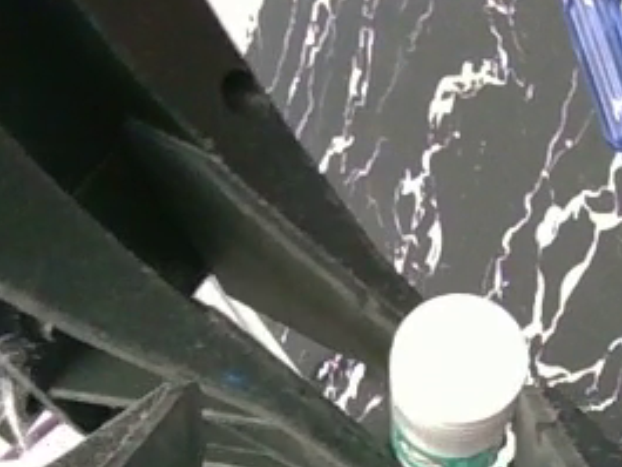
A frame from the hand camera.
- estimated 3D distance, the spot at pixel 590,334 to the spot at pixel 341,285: 10.6 inches
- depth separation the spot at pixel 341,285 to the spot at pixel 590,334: 9.5 inches
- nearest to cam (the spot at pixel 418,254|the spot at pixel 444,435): the spot at pixel 444,435
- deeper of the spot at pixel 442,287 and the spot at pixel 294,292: the spot at pixel 442,287
